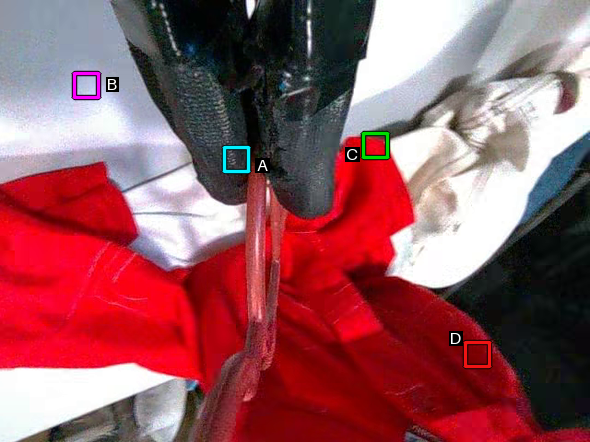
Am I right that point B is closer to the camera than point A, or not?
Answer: no
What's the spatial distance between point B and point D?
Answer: 282 mm
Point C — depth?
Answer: 244 mm
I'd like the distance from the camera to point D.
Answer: 253 mm
